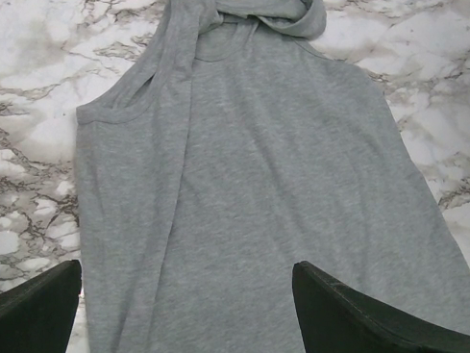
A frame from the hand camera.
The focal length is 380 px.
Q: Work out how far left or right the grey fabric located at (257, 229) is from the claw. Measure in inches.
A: Looks like 2.4 inches right.
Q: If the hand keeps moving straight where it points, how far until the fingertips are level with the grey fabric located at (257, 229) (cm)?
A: The grey fabric located at (257, 229): 15.3 centimeters.
